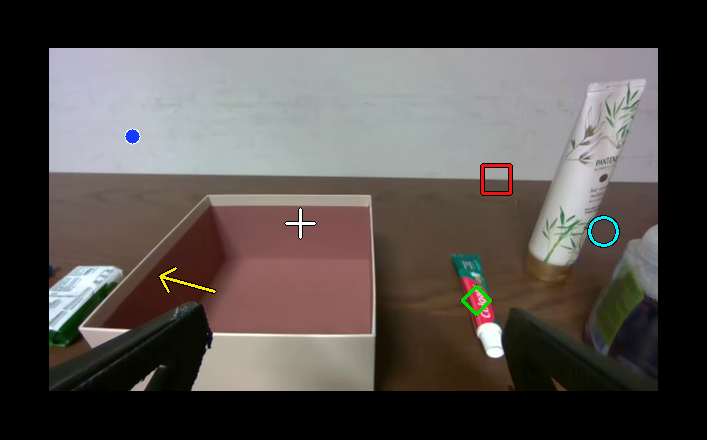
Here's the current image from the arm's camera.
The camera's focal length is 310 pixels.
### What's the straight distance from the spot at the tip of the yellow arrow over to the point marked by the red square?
57.1 cm.

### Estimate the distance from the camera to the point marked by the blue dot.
61.0 cm.

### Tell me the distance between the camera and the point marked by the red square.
59.7 cm.

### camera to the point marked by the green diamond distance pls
30.5 cm.

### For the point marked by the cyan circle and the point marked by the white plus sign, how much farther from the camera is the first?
7.8 cm.

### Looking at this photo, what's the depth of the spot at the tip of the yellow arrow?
27.2 cm.

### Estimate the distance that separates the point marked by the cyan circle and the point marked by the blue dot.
84.0 cm.

